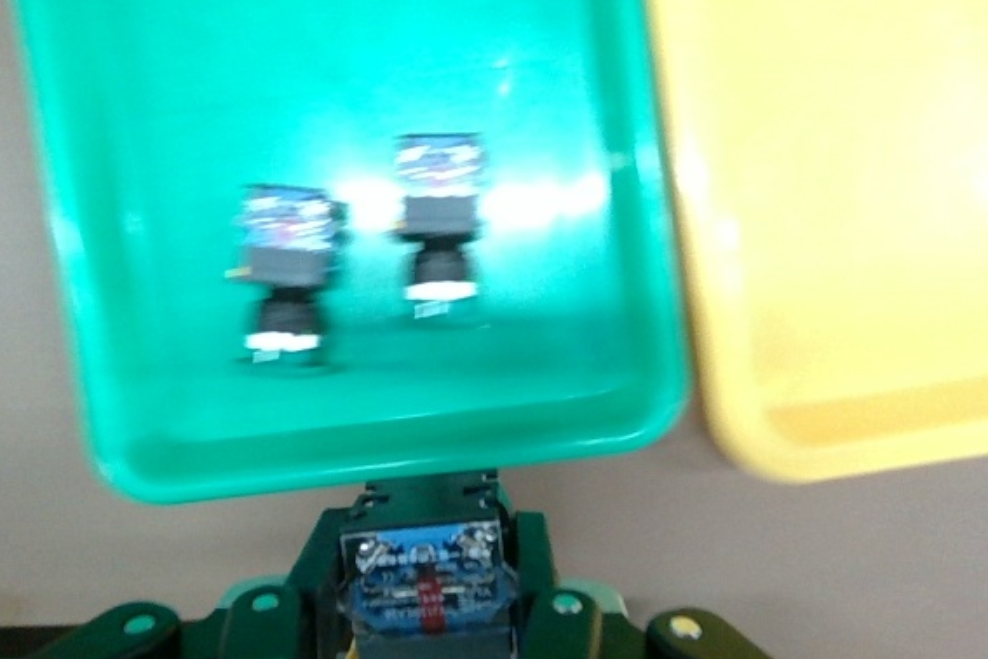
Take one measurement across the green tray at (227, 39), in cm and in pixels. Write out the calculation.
True size ≈ 24.9 cm
Edge pixels: (50, 202), (655, 126)
Size in pixels = √((655 − 50)² + (202 − 126)²) = 610 px
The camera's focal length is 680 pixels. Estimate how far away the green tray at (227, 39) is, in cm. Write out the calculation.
Depth = focal length × true size ÷ size in pixels = 680 × 24.9 ÷ 610 = 27.8 cm
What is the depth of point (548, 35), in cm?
28.9
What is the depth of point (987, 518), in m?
0.302
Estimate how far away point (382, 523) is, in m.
0.140
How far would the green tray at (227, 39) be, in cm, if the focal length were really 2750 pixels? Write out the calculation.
Depth = focal length × true size ÷ size in pixels = 2750 × 24.9 ÷ 610 = 112.3 cm
